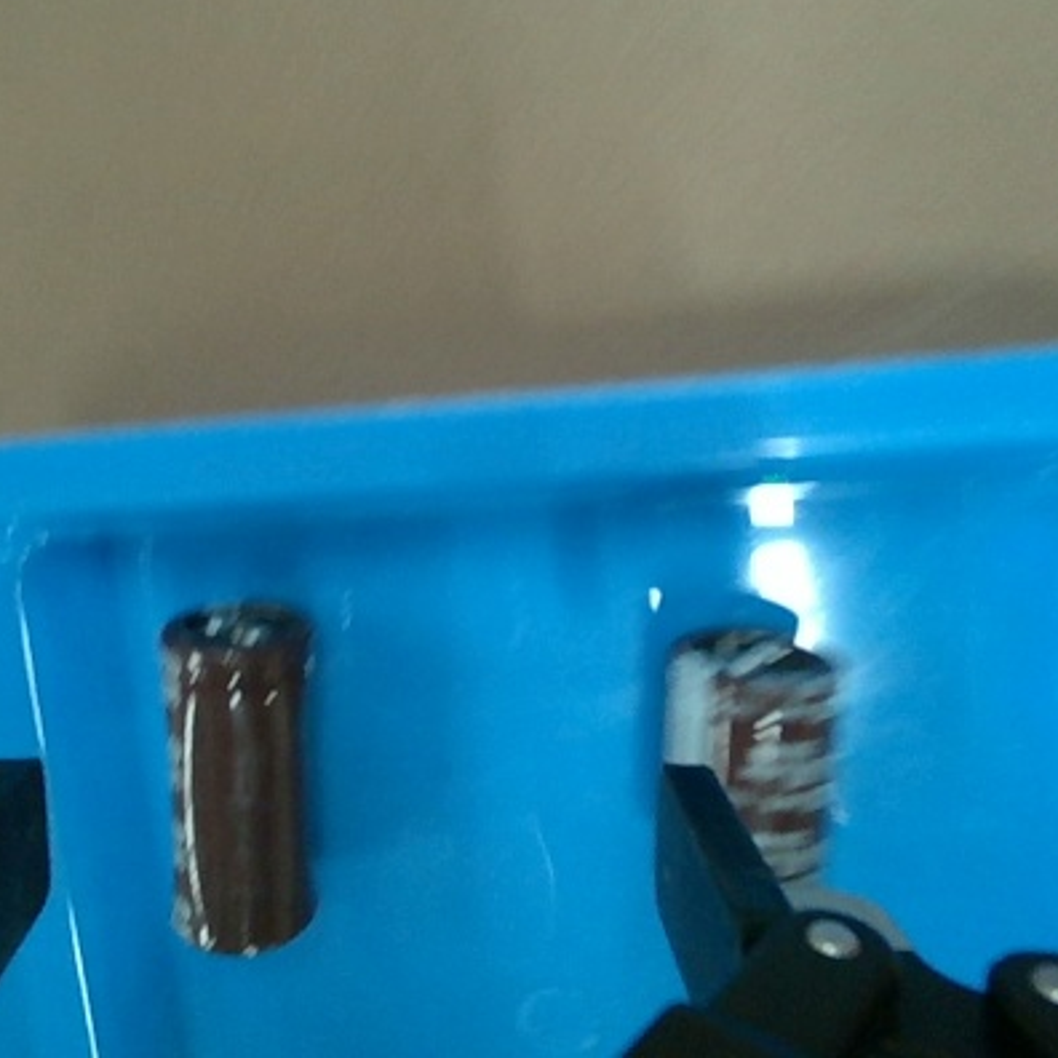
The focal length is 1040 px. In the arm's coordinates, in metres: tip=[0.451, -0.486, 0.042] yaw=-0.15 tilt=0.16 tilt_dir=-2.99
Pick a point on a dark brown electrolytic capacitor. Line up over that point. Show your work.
Dark brown electrolytic capacitor: pixel (241, 778)
Where the gripper would land: (402, 700)
Error right in the image ≈ -0.026 m
Error up in the image ≈ -0.006 m
Image right, in the arm's axes = (cos(yaw), sin(yaw)) = (cos(-0.15), sin(-0.15)) = (0.989, -0.149)
Image up, in the arm's axes = (-sin(yaw), cos(yaw)) = (0.149, 0.989)
Move = error right · image right + error up · image up = -0.026 · (0.989, -0.149) + (-0.006) · (0.149, 0.989) = (-0.027, -0.002) m
Target = tip + move = (0.451, -0.486) + (-0.027, -0.002) = (0.424, -0.488) m
Length of the move = √((-0.027)² + (-0.002)²) = 0.027 m
Lined up already (within 0.02 m)? 0.027 ≥ 0.02, so no
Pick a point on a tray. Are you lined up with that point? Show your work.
Tray: pixel (490, 471)
Where the gripper would land: (402, 700)
Error right in the image ≈ 0.021 m
Error up in the image ≈ 0.054 m
Image right, in the arm's axes = (cos(yaw), sin(yaw)) = (cos(-0.15), sin(-0.15)) = (0.989, -0.149)
Image up, in the arm's axes = (-sin(yaw), cos(yaw)) = (0.149, 0.989)
Move = error right · image right + error up · image up = 0.021 · (0.989, -0.149) + 0.054 · (0.149, 0.989) = (0.029, 0.050) m
Target = tip + move = (0.451, -0.486) + (0.029, 0.050) = (0.480, -0.436) m
Length of the move = √(0.029² + 0.050²) = 0.058 m
Lined up (within 0.02 m)? 0.058 ≥ 0.02, so no
